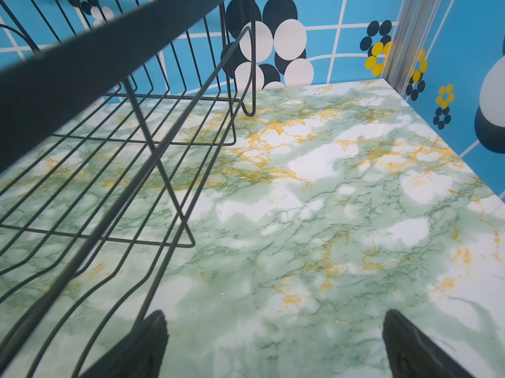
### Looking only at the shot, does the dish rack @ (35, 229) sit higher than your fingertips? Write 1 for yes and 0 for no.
1

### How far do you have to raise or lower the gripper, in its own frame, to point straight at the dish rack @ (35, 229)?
1.2 inches down

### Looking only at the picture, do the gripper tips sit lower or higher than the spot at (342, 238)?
lower

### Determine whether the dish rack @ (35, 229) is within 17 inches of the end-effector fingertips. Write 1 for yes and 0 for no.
1

